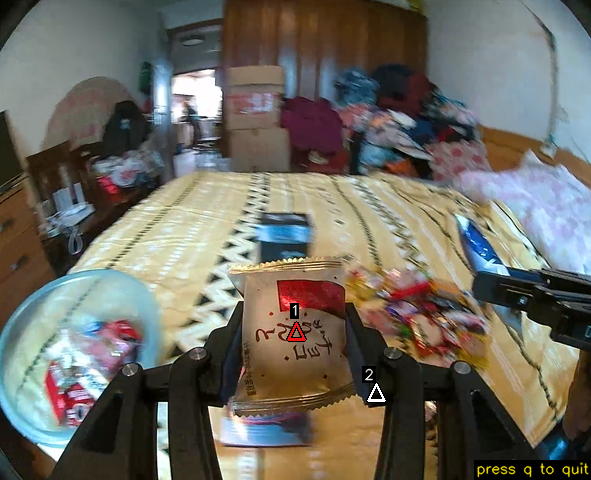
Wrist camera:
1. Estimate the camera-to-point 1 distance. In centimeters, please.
Approximately 9.0 cm.
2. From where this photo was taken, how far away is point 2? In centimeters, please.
Approximately 6.0 cm.
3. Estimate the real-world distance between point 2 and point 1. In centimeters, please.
Approximately 4.0 cm.
